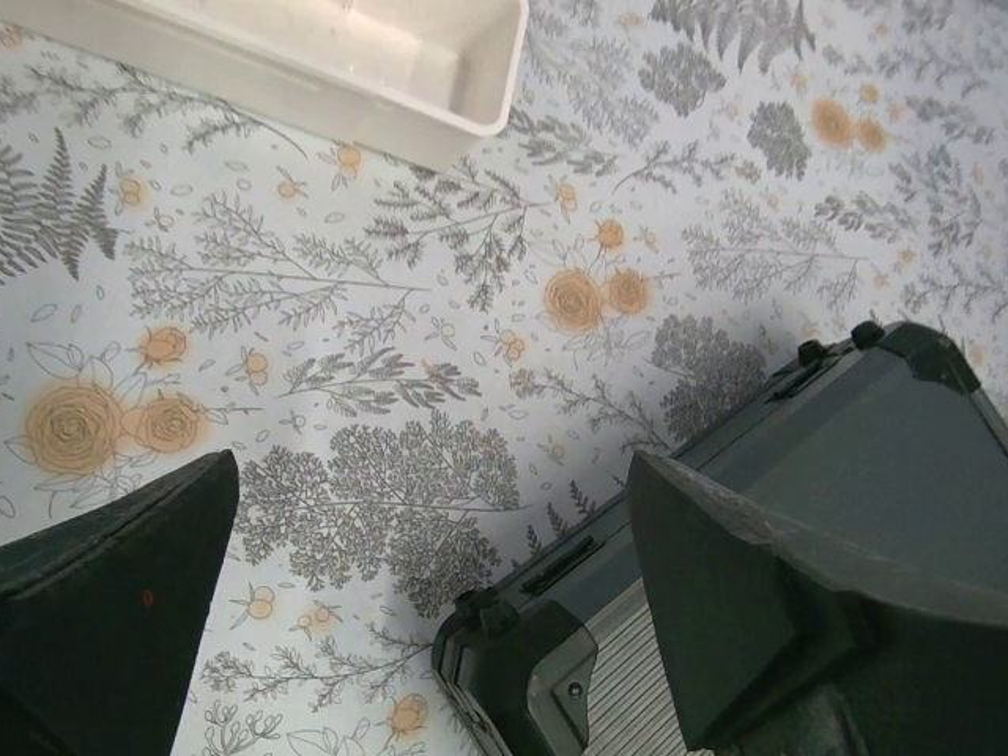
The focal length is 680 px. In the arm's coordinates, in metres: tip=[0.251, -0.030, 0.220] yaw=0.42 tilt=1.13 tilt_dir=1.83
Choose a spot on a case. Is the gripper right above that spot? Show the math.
Case: pixel (871, 449)
Spot straight below the gripper: (308, 513)
Error right in the picture ≈ 0.264 m
Error up in the picture ≈ 0.031 m
Picture right, in the arm's axes = (cos(yaw), sin(yaw)) = (cos(0.42), sin(0.42)) = (0.913, 0.408)
Picture up, in the arm's axes = (-sin(yaw), cos(yaw)) = (-0.408, 0.913)
Move = error right · picture right + error up · picture up = 0.264 · (0.913, 0.408) + 0.031 · (-0.408, 0.913) = (0.228, 0.136) m
Target = tip + move = (0.251, -0.030) + (0.228, 0.136) = (0.479, 0.106) m
Length of the move = √(0.228² + 0.136²) = 0.265 m
Lined up (within 0.02 m)? 0.265 ≥ 0.02, so no
